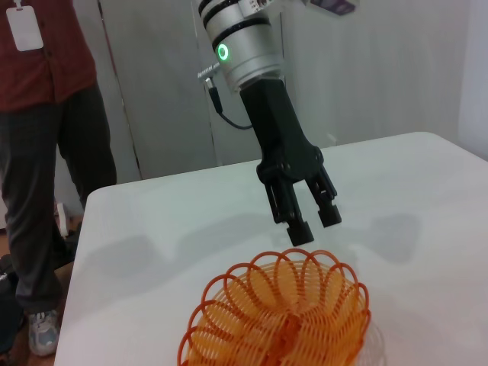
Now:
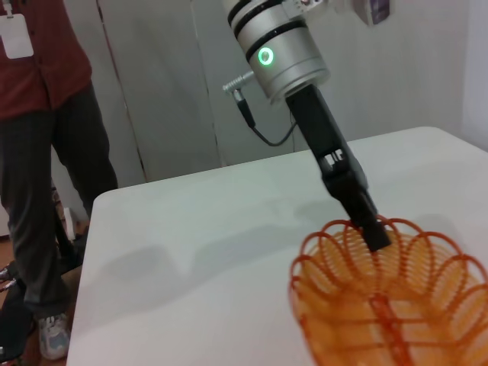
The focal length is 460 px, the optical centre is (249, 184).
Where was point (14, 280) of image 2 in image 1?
[5, 274]
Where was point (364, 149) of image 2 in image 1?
[358, 152]
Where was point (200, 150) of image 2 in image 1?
[196, 149]
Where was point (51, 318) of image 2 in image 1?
[41, 314]
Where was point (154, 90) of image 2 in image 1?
[152, 88]
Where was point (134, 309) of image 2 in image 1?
[125, 303]
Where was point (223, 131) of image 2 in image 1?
[220, 131]
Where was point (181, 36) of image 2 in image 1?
[180, 34]
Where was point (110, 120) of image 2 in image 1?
[107, 117]
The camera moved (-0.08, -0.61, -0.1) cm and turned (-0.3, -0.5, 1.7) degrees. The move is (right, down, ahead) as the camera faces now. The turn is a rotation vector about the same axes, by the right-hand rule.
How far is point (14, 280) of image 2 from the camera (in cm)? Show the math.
Match in image 1: (5, 274)
Lens distortion: small
Without the rotation = (5, 274) rotated by (0.3, 0.5, -1.7) degrees = (13, 278)
Disparity in y = 278 − 280 = -2 px, too small to triangulate
Estimated depth ≈ 161.7 cm
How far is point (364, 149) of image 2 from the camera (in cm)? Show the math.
Match in image 1: (358, 152)
Lens distortion: small
Without the rotation = (358, 152) rotated by (0.3, 0.5, -1.7) degrees = (361, 146)
Disparity in x = 361 − 364 = -3 px, too small to triangulate
Estimated depth ≈ 76.9 cm
